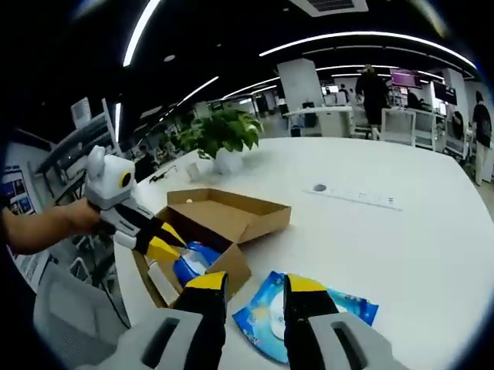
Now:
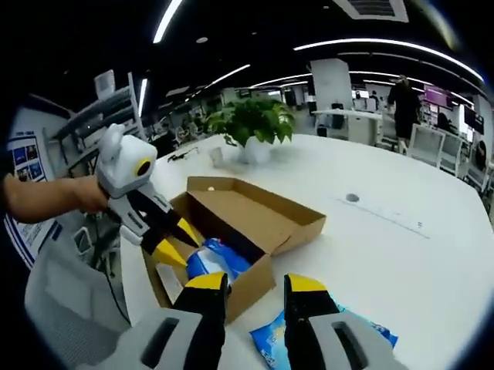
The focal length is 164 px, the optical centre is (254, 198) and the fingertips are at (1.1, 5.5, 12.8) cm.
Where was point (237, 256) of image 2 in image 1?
[214, 252]
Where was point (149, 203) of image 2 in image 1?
[134, 213]
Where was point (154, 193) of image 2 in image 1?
[137, 205]
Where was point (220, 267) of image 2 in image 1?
[201, 264]
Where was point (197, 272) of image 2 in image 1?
[184, 271]
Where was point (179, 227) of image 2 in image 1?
[163, 229]
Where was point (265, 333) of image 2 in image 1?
[245, 314]
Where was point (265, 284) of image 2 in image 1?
[243, 275]
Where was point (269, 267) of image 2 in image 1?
[241, 257]
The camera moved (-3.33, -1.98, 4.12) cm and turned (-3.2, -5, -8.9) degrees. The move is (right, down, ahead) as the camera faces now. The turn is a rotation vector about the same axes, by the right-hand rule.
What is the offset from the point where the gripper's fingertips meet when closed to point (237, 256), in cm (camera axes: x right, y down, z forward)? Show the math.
Match in image 1: (214, 252)
Lens distortion: small
Without the rotation = (214, 252) rotated by (3.2, 5, 8.9) degrees = (222, 236)
Parallax in y = 236 - 256 = -20 px
Pixels from centre = 236 - 198 = 38 px
Depth = (focal length · move down - pixels from centre · move ahead) / parallax = (164 · (-1.98) - 38 · 4.12) / (-20) = (-324.72 - 156.56) / (-20) = -481.28 / (-20) = 24.1 cm
Right of the camera ≈ -2.7 cm
Down from the camera ≈ 9.0 cm
Offset = (right, down, depth) - fingertips = (-2.7, 9.0, 24.1) - (1.1, 5.5, 12.8) = (-3.8, 3.5, 11.3) cm
Is that point where the fingertips would close? no
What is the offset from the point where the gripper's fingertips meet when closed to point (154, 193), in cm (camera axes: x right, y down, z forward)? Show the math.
Match in image 1: (137, 205)
Lens distortion: too large to triangulate
Depth by eye ≈ 21.1 cm
Right of the camera ≈ -14.8 cm
Down from the camera ≈ -0.8 cm
Offset = (right, down, depth) - fingertips = (-14.8, -0.8, 21.1) - (1.1, 5.5, 12.8) = (-15.9, -6.3, 8.3) cm
Is that point where the fingertips would close? no
